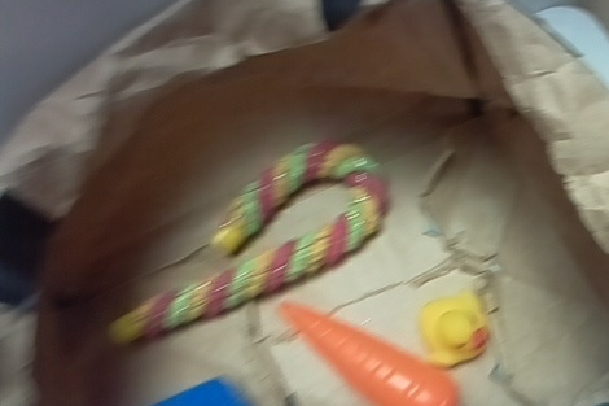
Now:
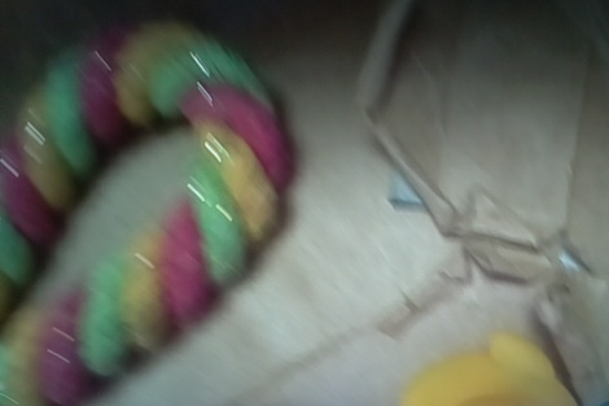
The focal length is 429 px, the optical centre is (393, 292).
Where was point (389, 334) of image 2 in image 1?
[413, 285]
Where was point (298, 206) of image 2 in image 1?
[385, 226]
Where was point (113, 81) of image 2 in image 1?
[321, 162]
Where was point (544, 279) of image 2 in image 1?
[484, 272]
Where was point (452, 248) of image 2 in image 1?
[447, 255]
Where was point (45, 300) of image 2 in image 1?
[261, 246]
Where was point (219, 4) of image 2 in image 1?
[364, 131]
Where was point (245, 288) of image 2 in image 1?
[357, 256]
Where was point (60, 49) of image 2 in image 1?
[292, 137]
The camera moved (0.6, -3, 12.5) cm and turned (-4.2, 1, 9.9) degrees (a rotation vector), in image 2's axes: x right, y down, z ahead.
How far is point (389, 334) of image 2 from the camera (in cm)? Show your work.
In image 1: (413, 285)
Lens distortion: small
Without the rotation = (413, 285) rotated by (4.2, -1, -9.9) degrees = (401, 251)
Parallax in y = 251 - 334 = -83 px
Pixels from centre = 251 - 292 = -41 px
Depth = (focal length × move down - pixels from centre × move ahead) / parallax = (429 × (-3) - (-41) × 12.5) / (-83) = (-1287 - (-512.5)) / (-83) = -774.5 / (-83) = 9.3 cm
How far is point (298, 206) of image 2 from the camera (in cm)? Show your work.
In image 1: (385, 226)
Lens distortion: small
Without the rotation = (385, 226) rotated by (4.2, -1, -9.9) degrees = (363, 197)
Parallax in x = 363 - 298 = 65 px
Pixels from centre = 363 - 393 = -30 px
Depth = (focal length × move right - pixels from centre × move ahead) / parallax = (429 × 0.6 - (-30) × 12.5) / 65 = (257.4 - (-375)) / 65 = 632.4 / 65 = 9.7 cm
